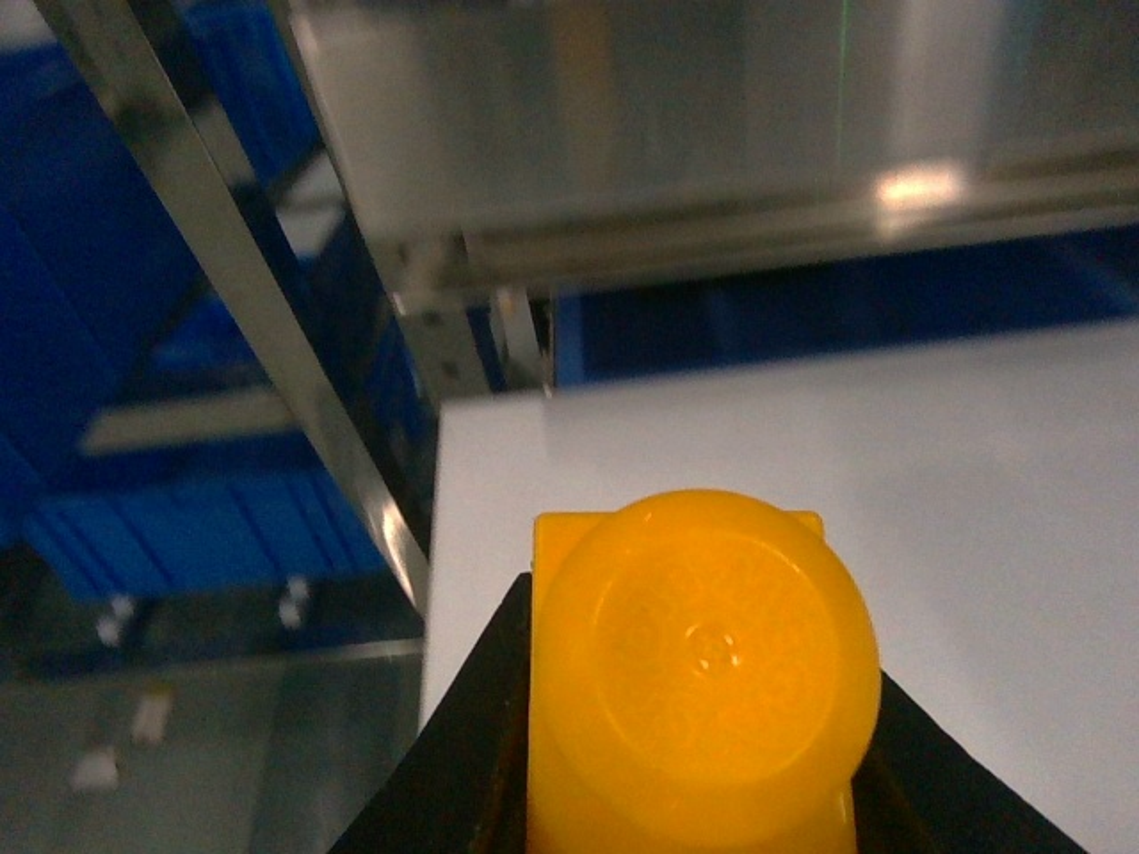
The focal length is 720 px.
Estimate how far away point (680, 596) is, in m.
0.064
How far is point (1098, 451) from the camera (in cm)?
29.9
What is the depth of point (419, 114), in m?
0.223
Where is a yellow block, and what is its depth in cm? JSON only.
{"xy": [703, 669], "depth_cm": 6.2}
